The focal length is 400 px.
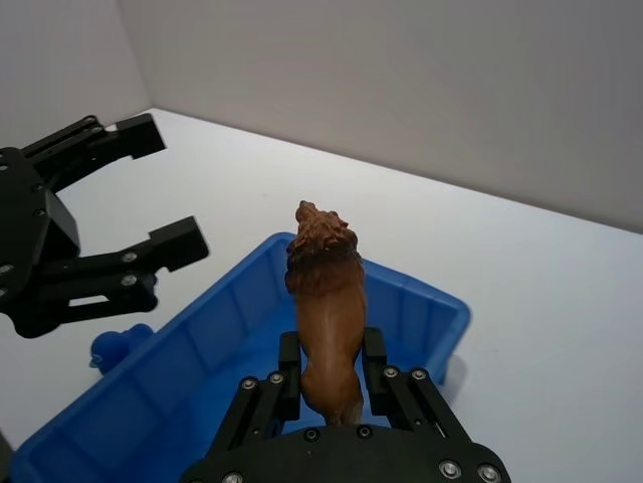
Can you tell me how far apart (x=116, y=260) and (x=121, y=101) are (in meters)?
0.709

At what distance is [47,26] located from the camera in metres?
0.600

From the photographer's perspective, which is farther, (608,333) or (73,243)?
(608,333)

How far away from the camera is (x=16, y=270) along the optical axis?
5.48 inches

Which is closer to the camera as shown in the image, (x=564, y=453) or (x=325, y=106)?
(x=564, y=453)

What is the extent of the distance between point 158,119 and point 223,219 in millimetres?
376

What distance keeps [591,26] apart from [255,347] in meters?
0.402

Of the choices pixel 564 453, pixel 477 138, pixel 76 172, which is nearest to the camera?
pixel 76 172

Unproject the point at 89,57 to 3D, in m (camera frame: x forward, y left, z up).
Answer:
(0.663, 0.389, 0.311)

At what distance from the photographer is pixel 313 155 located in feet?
1.931

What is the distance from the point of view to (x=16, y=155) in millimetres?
173

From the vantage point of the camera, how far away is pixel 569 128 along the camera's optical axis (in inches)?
15.44

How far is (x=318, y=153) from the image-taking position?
0.590m

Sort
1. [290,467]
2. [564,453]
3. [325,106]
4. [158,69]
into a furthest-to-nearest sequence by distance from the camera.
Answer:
[158,69] > [325,106] > [564,453] > [290,467]

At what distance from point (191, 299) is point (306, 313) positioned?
0.858 ft

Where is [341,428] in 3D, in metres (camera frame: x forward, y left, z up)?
(0.112, -0.006, -0.053)

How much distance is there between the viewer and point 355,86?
502 millimetres

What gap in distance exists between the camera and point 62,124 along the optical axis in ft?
2.187

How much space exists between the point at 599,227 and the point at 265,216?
14.51 inches

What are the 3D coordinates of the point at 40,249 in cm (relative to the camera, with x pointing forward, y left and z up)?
(14.6, 10.4, -0.3)

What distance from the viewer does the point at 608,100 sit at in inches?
14.25

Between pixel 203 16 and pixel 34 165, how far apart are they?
504mm

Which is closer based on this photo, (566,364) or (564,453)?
(564,453)
